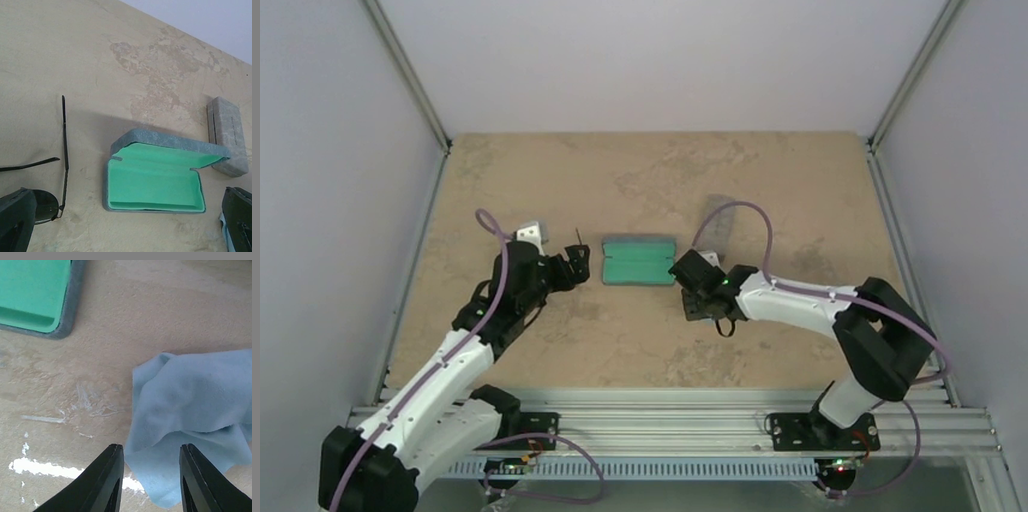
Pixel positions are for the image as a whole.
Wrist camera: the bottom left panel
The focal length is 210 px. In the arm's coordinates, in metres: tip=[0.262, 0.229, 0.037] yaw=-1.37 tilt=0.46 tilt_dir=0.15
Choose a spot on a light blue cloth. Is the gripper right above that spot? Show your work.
Light blue cloth: at (204, 396)
Where the gripper would land: (151, 444)
Gap right in the image ≈ 0.026 m
Gap up in the image ≈ 0.028 m
Image right, in the arm's axes = (cos(yaw), sin(yaw)) = (cos(-1.37), sin(-1.37)) = (0.199, -0.980)
Image up, in the arm's axes = (-sin(yaw), cos(yaw)) = (0.980, 0.199)
Move = gap right · image right + gap up · image up = 0.026 · (0.199, -0.980) + 0.028 · (0.980, 0.199) = (0.033, -0.020) m
Target = tip + move = (0.262, 0.229) + (0.033, -0.020) = (0.295, 0.209) m
Length of the move = √(0.033² + (-0.020)²) = 0.039 m
Lined up (within 0.02 m)? 0.039 ≥ 0.02, so no
